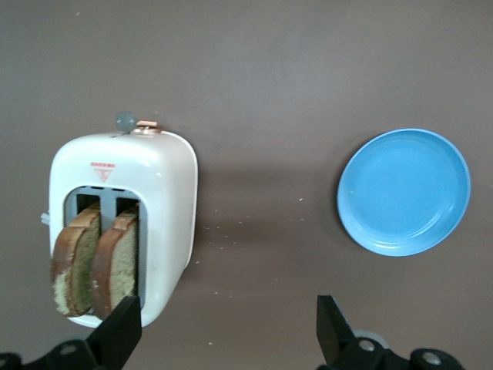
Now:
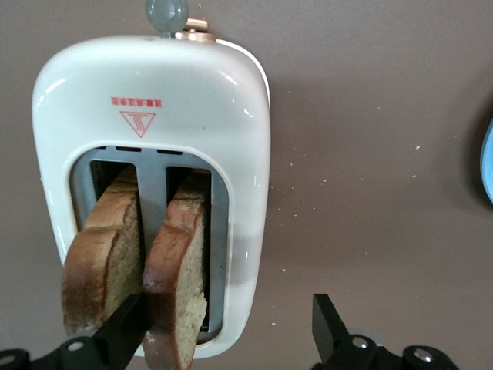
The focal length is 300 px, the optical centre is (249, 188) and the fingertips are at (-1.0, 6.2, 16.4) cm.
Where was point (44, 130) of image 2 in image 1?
[55, 177]
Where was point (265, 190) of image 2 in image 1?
[172, 213]
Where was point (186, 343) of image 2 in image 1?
[117, 298]
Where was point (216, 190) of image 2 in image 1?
[142, 211]
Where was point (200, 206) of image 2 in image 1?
[132, 219]
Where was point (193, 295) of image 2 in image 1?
[125, 272]
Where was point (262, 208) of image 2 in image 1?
[170, 222]
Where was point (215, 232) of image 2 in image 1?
[141, 236]
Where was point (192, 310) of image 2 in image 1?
[123, 279]
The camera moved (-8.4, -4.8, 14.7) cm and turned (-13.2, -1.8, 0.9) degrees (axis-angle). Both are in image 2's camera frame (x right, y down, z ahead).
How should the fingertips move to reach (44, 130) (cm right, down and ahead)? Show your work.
Match in image 1: (55, 177)
Lens distortion: small
Corrected for the turn = (55, 177) rotated by (13.2, 1.8, -0.9) degrees = (61, 110)
Disparity in y = 110 − 130 = -20 px
Pixels from centre = 110 − 188 = -78 px
Depth = (focal length × move down − pixels from centre × move ahead) ÷ disparity = (300 × (-4.8) − (-78) × 14.7) ÷ (-20) = (-1440 − (-1146.6)) ÷ (-20) = -293.4 ÷ (-20) = 14.7 cm
Right of the camera = (x − centre x) × depth ÷ focal length = (44 − 249) × 14.7 ÷ 300 = -10.0 cm
Down from the camera = (y − centre y) × depth ÷ focal length = (130 − 188) × 14.7 ÷ 300 = -2.8 cm
Offset = (right, down, depth) − fingertips = (-10.0, -2.8, 14.7) − (-1.0, 6.2, 16.4) = (-9.0, -9.0, -1.7) cm
If I closed now, would that point be between the fingertips? no
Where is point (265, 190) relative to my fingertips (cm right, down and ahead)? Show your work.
Match in image 1: (172, 213)
Lens distortion: small
Corrected for the turn = (172, 213) rotated by (13.2, 1.8, -0.9) degrees = (181, 145)
Disparity in x = 181 − 265 = -84 px
Pixels from centre = 181 − 249 = -68 px
Depth = (focal length × move right − pixels from centre × move ahead) ÷ disparity = (300 × (-8.4) − (-68) × 14.7) ÷ (-84) = (-2520 − (-999.6)) ÷ (-84) = -1520.4 ÷ (-84) = 18.1 cm
Right of the camera = (x − centre x) × depth ÷ focal length = (265 − 249) × 18.1 ÷ 300 = 1.0 cm
Down from the camera = (y − centre y) × depth ÷ focal length = (190 − 188) × 18.1 ÷ 300 = 0.1 cm
Offset = (right, down, depth) − fingertips = (1.0, 0.1, 18.1) − (-1.0, 6.2, 16.4) = (2.0, -6.1, 1.7) cm
If I closed now, would that point be between the fingertips? no
